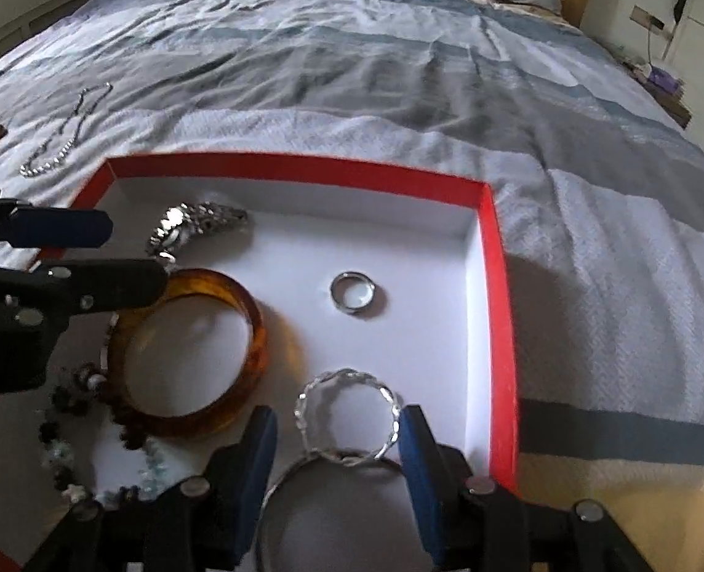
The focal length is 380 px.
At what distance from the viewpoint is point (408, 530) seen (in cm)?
11.4

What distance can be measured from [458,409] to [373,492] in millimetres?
47

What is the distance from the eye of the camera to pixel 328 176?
0.17m

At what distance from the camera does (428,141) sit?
0.24 metres

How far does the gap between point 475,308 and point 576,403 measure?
0.213ft

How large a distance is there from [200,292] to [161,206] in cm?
6.8

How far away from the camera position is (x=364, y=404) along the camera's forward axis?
14.2cm

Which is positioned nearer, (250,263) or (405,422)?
(405,422)

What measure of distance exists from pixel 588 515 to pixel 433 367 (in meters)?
0.10

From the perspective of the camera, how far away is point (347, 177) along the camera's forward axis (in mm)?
174

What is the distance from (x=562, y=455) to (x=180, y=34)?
0.62 m

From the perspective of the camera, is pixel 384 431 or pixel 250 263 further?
pixel 250 263

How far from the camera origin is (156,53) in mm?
373

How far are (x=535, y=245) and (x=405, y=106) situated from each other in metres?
0.15

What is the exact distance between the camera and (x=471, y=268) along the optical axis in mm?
173

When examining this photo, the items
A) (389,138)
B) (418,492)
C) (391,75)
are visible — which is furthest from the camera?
(391,75)

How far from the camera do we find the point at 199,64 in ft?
1.10

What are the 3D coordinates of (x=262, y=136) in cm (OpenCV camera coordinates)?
(-6.0, -10.3, 24.0)

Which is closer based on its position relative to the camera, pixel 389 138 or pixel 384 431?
pixel 384 431

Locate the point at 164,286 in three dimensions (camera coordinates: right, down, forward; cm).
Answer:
(-7.1, -0.1, 13.2)

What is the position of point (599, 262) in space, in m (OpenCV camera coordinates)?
(0.148, -0.017, 0.191)

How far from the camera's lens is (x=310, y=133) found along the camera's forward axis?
24.0 centimetres

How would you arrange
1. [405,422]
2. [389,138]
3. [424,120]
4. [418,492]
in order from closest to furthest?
[418,492] < [405,422] < [389,138] < [424,120]
